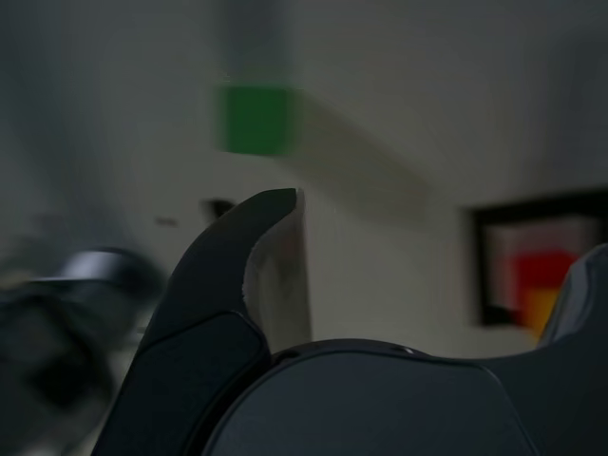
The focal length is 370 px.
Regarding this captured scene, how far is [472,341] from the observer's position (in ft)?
1.005

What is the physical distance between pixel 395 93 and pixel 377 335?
19.7 cm

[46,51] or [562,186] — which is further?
[46,51]

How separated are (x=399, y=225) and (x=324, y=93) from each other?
0.109 meters

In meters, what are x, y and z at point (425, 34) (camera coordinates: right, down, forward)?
(0.075, -0.118, 0.224)

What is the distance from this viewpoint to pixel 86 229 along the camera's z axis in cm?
32.7

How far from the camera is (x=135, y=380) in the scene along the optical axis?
63 millimetres

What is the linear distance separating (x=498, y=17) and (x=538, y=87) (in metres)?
0.049

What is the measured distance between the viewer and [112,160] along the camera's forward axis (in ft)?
0.967

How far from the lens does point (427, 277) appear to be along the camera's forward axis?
290 millimetres

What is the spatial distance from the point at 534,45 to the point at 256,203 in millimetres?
214

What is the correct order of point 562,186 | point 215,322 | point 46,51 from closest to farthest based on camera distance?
point 215,322
point 562,186
point 46,51

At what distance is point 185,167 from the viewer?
0.287 metres

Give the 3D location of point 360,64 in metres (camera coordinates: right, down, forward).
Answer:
(0.038, -0.105, 0.236)

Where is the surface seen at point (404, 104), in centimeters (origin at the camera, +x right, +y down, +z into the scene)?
(6.7, -8.1, 24.2)

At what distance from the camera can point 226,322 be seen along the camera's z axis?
0.071 meters

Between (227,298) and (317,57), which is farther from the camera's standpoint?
(317,57)

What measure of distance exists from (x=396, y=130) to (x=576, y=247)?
0.503 ft

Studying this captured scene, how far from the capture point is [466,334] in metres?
0.305

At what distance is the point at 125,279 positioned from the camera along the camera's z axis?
1.069ft

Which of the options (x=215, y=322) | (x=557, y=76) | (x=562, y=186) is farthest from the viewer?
(x=562, y=186)

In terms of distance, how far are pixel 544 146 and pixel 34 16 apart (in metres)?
0.359
